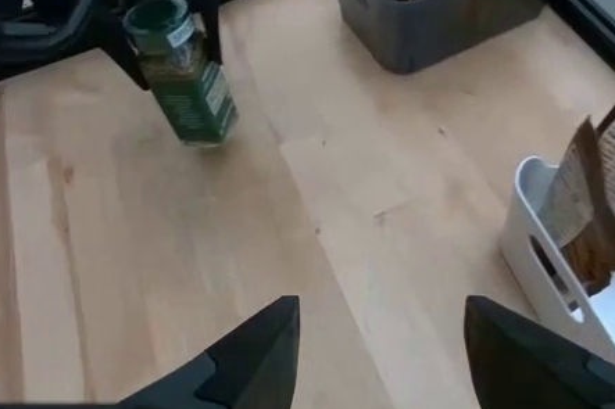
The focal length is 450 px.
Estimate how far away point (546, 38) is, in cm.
42.4
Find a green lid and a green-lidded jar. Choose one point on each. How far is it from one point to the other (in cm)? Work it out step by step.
Green lid: pixel (160, 27), depth ≈ 29.2 cm
Green-lidded jar: pixel (188, 79), depth ≈ 31.8 cm
Offset across the image ≈ 2.7 cm
Depth offset = 31.8 - 29.2 = 2.6 cm
Distance = √(offset across the image² + depth offset²) = √(2.7² + 2.6²) = 3.7 cm
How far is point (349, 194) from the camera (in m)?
0.366
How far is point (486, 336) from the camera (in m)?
0.091
